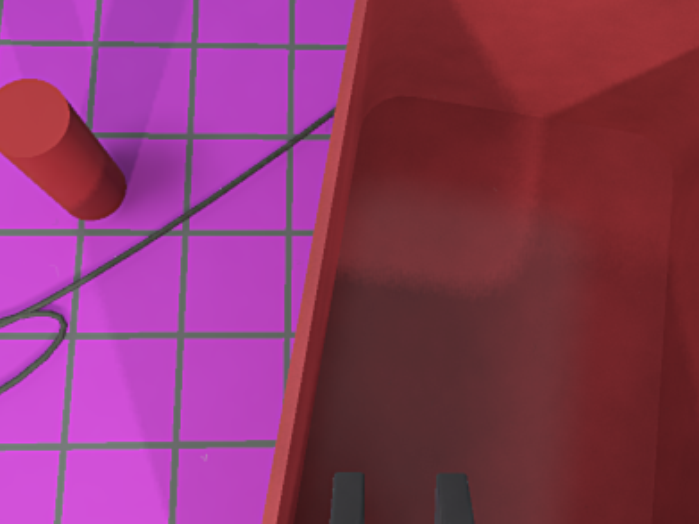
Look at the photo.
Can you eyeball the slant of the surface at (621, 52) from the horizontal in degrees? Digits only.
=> 90
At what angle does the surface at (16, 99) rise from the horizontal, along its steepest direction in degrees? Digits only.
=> 0
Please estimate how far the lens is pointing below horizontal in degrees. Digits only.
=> 77
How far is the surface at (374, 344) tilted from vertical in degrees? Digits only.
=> 90
